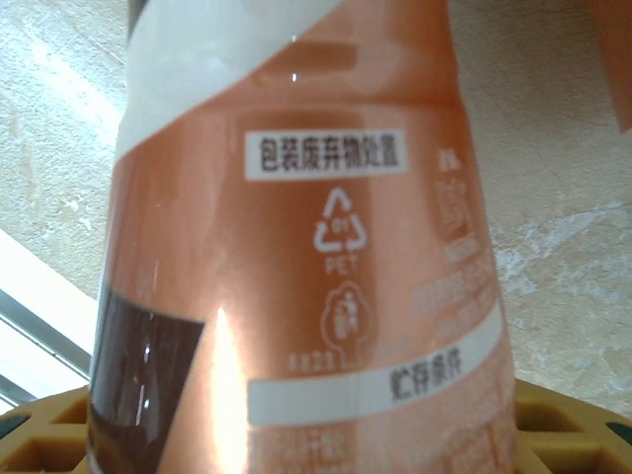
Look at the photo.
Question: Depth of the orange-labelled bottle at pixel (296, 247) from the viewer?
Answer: 4.7 cm

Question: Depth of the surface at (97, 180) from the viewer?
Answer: 8.8 cm

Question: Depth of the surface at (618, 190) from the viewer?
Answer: 8.8 cm

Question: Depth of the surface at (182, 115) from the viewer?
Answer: 5.2 cm

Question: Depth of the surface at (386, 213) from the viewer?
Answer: 5.1 cm

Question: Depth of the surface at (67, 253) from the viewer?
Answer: 9.5 cm

